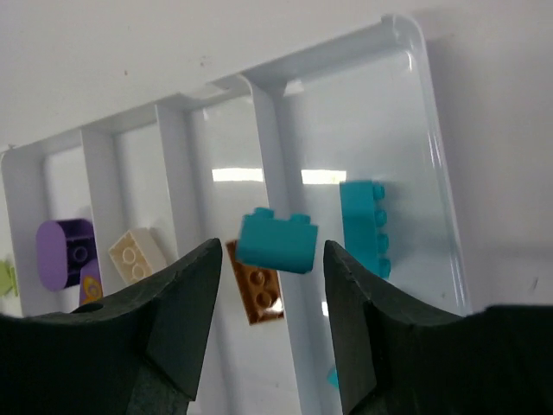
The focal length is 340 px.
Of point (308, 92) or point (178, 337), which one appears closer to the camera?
point (178, 337)

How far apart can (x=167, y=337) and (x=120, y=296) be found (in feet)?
0.054

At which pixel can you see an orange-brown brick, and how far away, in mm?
[257, 292], 245 mm

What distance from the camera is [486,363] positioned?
0.111ft

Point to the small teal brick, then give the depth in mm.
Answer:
(275, 242), 153 mm

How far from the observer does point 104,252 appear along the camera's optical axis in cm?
27.9

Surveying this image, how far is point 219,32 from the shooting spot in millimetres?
262

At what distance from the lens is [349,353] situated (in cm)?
8.4

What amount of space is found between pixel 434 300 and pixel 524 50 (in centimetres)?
15.4

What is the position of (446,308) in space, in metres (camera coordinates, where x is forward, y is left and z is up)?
(0.209, -0.101, -0.064)

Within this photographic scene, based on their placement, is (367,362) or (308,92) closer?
(367,362)

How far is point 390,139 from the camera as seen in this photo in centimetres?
21.7

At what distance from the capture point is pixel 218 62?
0.263 m

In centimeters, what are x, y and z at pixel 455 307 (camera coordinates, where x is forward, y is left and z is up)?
(20.7, -10.6, -6.2)

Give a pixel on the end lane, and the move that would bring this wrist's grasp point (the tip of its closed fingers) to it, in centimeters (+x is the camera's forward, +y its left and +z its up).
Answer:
(346, 130), offset (7.8, -4.7, 6.9)

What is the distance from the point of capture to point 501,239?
0.648 feet

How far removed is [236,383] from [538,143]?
26.3cm

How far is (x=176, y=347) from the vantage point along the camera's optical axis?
0.088 meters

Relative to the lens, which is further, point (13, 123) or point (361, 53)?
point (13, 123)

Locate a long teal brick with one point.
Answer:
(365, 226)

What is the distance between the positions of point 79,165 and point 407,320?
0.341 m
